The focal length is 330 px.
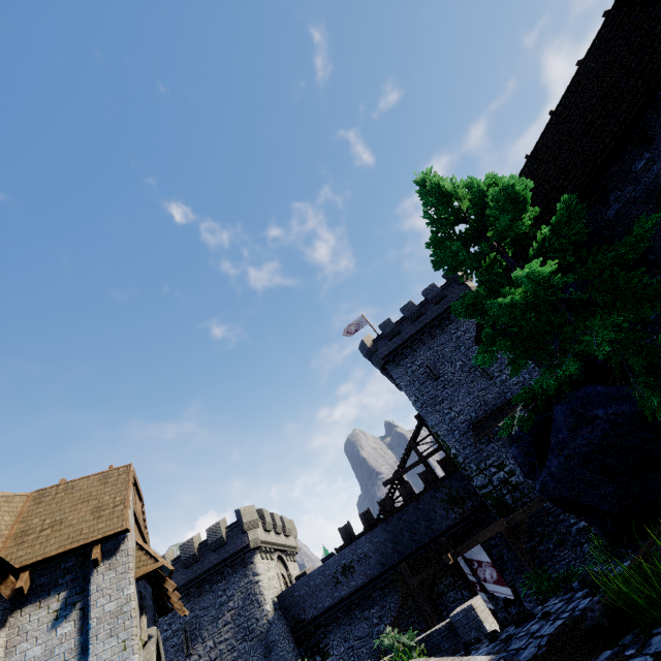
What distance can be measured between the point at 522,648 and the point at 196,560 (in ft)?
98.0

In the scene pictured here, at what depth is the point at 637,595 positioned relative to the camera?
11.2 ft

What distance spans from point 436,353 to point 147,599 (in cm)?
2369

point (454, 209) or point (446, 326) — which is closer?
point (454, 209)

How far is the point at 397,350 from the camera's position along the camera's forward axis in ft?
96.3

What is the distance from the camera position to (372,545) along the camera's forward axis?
82.6 ft

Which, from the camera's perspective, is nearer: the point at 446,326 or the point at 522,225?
the point at 522,225

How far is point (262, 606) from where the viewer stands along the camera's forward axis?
80.9 ft

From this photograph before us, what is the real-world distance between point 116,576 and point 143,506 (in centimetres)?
603

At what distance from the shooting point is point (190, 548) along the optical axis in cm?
2731

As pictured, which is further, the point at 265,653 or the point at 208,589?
the point at 208,589

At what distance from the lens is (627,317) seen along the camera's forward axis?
707cm

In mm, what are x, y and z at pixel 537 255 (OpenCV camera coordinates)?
(4773, -1726, 7617)

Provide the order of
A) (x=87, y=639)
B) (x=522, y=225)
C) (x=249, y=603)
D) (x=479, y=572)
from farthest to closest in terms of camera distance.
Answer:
1. (x=249, y=603)
2. (x=479, y=572)
3. (x=87, y=639)
4. (x=522, y=225)

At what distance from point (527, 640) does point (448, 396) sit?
2239 cm

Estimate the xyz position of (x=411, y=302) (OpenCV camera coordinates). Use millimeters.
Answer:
(7382, -2586, 30094)

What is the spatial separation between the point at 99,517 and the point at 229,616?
70.9ft

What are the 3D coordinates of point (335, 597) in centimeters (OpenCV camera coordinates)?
(35, 1983, 2455)

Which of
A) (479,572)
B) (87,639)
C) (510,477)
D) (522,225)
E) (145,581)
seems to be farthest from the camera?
(510,477)

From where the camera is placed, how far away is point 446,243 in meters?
8.12

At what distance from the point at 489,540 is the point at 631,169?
24.1 meters

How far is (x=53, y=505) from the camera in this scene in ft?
35.2

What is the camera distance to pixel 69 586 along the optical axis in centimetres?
881
